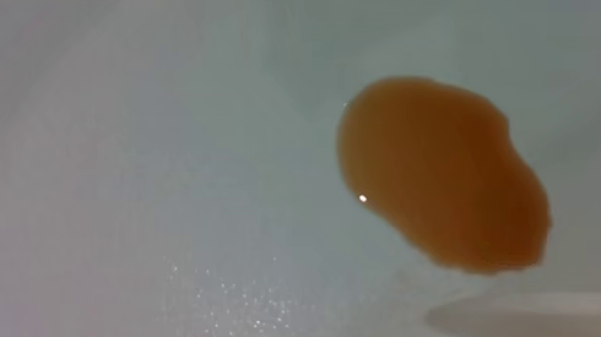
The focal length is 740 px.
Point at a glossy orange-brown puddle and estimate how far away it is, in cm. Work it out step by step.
Pixel: (429, 158)
Opposite edges: (357, 96), (544, 247)
Size in pixels = √((544 - 357)² + (247 - 96)²) = 240 px
True size ≈ 7.9 cm
Distance from the camera = focal length · true size / size in pixels = 740 · 7.9 / 240 = 24.4 cm
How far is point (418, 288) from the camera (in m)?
0.24
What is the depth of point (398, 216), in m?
0.24
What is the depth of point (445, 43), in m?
0.25
